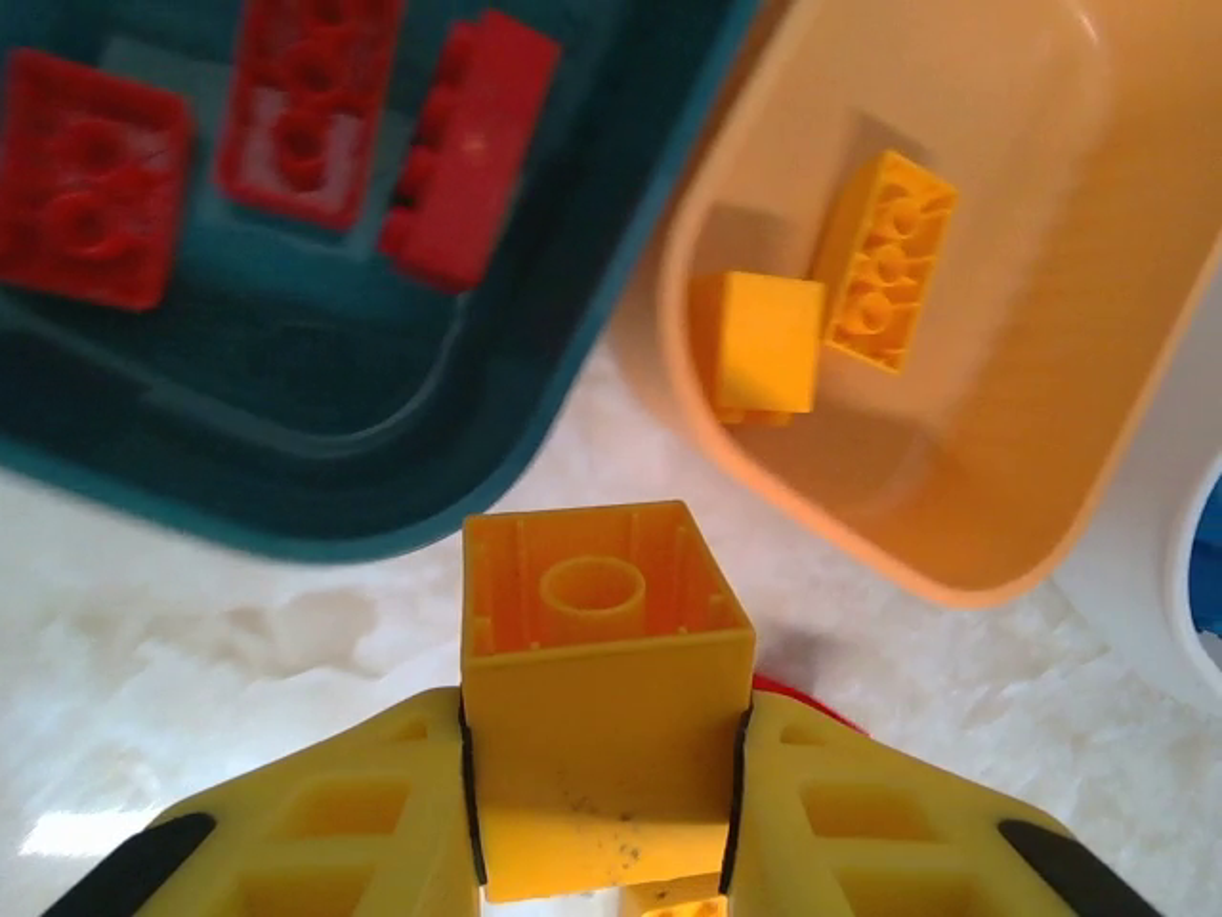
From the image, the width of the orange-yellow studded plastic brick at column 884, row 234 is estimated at 3.7 cm.
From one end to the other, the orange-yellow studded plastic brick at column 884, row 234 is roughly 6.3 cm.
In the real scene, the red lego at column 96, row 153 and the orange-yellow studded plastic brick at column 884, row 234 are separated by 21.5 cm, point to point.
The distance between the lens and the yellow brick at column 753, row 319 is 21.3 cm.
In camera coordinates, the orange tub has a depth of 26.8 cm.
